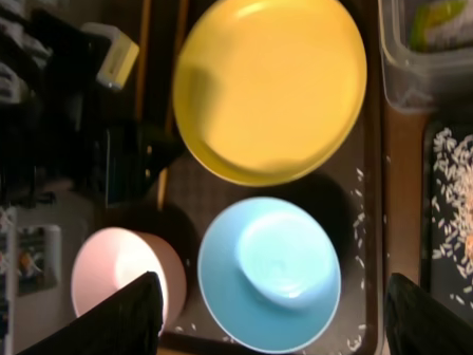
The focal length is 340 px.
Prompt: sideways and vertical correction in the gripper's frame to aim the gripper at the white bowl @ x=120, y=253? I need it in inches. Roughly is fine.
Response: 6 inches to the left / 6 inches down

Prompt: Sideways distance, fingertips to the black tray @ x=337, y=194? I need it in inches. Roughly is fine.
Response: 2 inches to the right

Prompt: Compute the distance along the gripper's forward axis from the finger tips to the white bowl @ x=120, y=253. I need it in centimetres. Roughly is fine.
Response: 22 centimetres

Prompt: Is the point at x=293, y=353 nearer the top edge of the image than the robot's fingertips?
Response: no

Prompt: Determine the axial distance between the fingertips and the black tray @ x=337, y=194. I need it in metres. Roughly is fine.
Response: 0.19 metres

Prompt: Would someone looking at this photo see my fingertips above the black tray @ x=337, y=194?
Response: no

